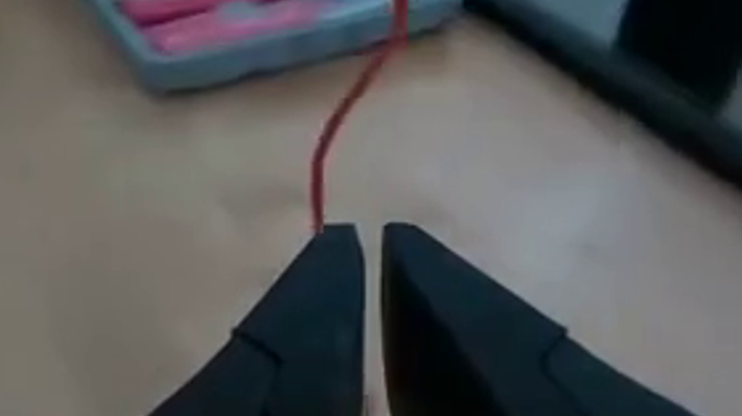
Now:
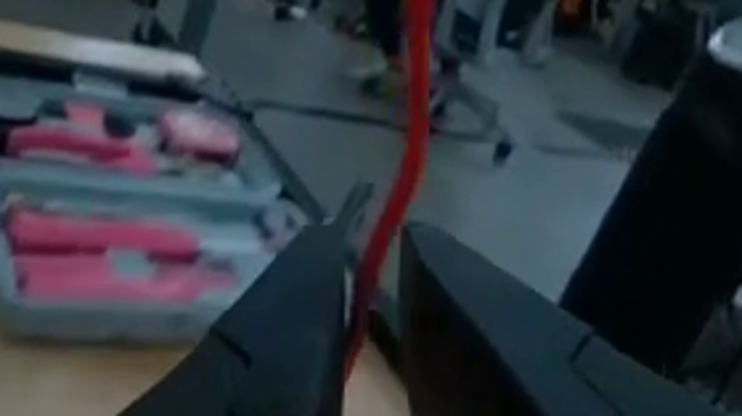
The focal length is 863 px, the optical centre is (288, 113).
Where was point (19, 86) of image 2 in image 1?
out of view
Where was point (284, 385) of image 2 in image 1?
on the gripper
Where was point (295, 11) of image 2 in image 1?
out of view
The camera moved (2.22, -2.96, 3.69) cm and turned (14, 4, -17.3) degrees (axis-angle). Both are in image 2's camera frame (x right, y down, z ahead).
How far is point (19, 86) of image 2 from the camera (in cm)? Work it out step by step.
Match in image 1: out of view, so can't triangulate
Estimated depth ≈ 60.1 cm
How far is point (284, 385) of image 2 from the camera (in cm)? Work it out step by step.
Match in image 1: it moves with the camera, so can't triangulate
Estimated depth ≈ 6.5 cm
